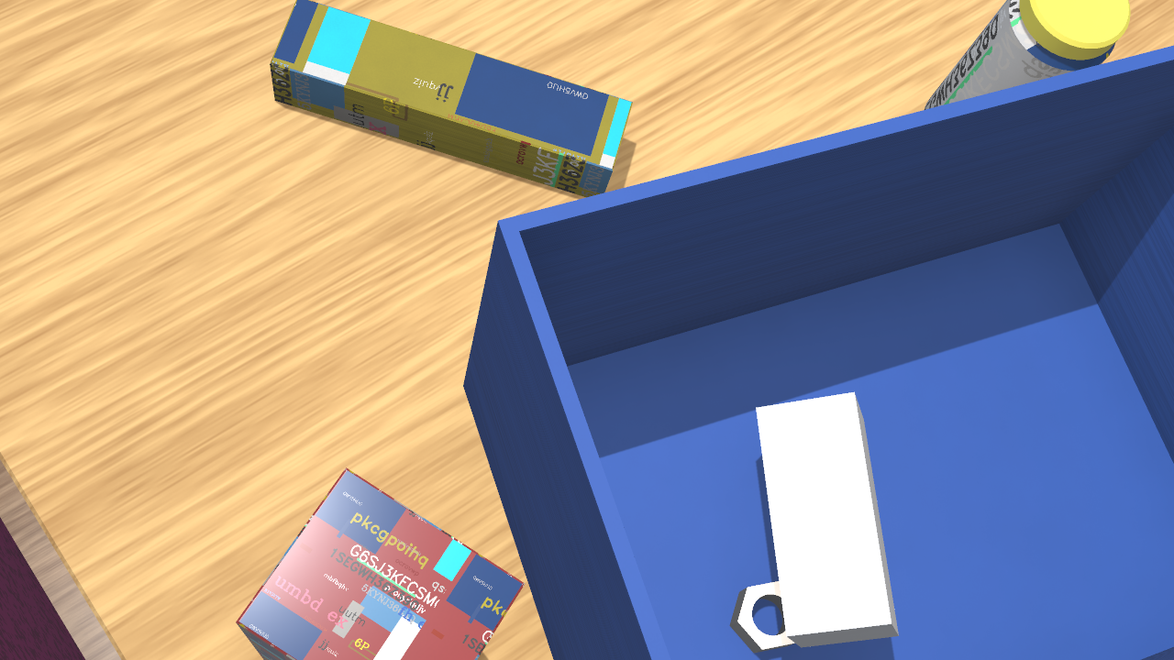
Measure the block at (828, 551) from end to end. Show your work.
Actual span ≈ 11.9 cm
Opposite edges: (805, 399), (843, 642)
Apparent span = √((843 − 805)² + (642 − 399)²) = 246 px
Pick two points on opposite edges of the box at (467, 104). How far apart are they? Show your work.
Actual span ≈ 19.4 cm
Opposite edges: (277, 45), (618, 152)
Apparent span = √((618 − 277)² + (152 − 45)²) = 357 px
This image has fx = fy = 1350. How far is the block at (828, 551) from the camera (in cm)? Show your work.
Depth = focal length × actual span / apparent span = 1350 × 11.9 / 246 = 65.3 cm
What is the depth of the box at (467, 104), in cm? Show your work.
Depth = focal length × actual span / apparent span = 1350 × 19.4 / 357 = 73.4 cm
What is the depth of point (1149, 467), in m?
0.768
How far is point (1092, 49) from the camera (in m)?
0.686
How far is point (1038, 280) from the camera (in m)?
0.798
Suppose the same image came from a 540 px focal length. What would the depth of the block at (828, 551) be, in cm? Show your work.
Depth = focal length × actual span / apparent span = 540 × 11.9 / 246 = 26.1 cm
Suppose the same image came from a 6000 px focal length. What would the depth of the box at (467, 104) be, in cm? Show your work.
Depth = focal length × actual span / apparent span = 6000 × 19.4 / 357 = 326.1 cm
